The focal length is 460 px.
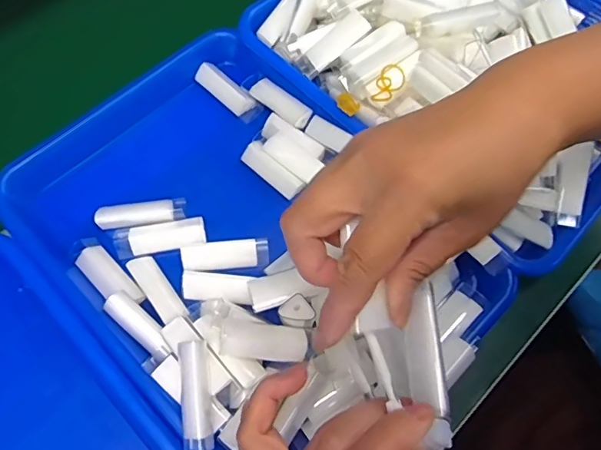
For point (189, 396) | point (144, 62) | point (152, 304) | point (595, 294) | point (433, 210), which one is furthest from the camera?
point (144, 62)

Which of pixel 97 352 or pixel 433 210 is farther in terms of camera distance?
pixel 97 352

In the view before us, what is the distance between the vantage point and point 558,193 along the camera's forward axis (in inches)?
13.42

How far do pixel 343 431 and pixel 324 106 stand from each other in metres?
0.260

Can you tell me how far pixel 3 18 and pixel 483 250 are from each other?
1.180 metres

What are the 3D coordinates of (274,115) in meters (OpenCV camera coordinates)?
(-0.021, -0.091, 0.386)

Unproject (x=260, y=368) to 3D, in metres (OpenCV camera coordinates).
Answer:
(-0.026, 0.095, 0.307)

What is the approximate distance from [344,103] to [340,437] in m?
0.254

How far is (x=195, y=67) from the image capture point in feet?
1.355

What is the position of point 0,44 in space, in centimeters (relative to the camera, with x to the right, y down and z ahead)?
(-68.0, -40.8, 105.0)

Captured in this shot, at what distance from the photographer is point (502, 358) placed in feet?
1.127

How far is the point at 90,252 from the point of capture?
0.343 metres

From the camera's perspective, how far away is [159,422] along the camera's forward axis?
0.287 metres

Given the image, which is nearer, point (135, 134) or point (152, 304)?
point (152, 304)

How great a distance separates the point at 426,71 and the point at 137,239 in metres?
0.247

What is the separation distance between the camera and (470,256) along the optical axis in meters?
0.330

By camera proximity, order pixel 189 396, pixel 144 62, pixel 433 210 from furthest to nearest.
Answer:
pixel 144 62 > pixel 189 396 > pixel 433 210

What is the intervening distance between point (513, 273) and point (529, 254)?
0.84 inches

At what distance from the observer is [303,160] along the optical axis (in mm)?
375

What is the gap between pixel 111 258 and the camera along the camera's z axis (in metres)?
0.347

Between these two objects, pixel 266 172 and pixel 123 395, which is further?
pixel 266 172

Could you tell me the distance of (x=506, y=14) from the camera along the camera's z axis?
43.2cm

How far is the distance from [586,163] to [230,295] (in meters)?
0.276
